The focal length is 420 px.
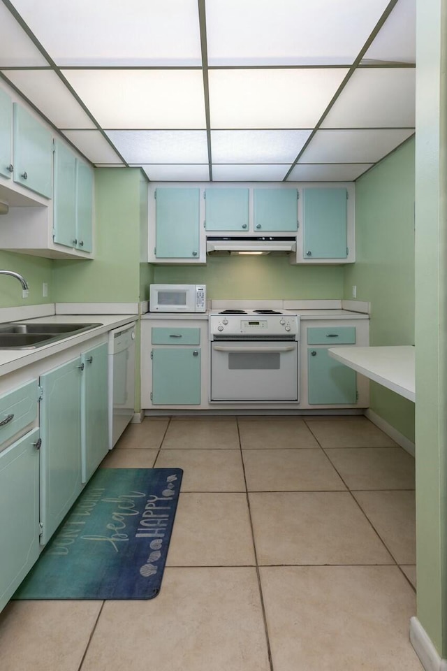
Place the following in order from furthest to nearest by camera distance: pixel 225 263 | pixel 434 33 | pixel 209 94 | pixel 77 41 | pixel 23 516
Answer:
pixel 225 263, pixel 209 94, pixel 77 41, pixel 23 516, pixel 434 33

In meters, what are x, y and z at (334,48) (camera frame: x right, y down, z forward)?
(0.50, -1.29, 1.89)

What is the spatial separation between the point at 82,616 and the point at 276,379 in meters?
2.52

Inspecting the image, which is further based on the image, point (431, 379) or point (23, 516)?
point (23, 516)

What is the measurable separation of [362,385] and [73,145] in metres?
3.05

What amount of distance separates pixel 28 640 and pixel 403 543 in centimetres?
151

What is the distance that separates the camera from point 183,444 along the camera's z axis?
3123 mm

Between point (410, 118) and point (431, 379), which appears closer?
point (431, 379)

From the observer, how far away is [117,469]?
265cm

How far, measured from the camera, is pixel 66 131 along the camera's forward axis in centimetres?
278

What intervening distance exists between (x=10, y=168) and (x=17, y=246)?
2.16ft

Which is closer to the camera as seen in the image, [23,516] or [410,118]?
[23,516]

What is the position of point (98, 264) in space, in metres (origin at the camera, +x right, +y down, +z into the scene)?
(-1.08, -0.61, 3.60)

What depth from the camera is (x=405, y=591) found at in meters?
1.56

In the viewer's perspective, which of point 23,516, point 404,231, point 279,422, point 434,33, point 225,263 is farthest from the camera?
point 225,263

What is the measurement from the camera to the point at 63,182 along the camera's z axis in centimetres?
285

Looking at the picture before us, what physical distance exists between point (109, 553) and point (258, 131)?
2576 mm

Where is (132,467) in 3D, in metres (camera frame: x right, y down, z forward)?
(-0.58, 0.84, 2.67)

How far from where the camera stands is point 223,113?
2512 millimetres

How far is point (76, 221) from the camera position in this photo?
3.11m

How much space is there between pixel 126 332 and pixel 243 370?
1100 mm

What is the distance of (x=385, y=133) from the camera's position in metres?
2.80

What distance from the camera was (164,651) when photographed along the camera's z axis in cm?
129
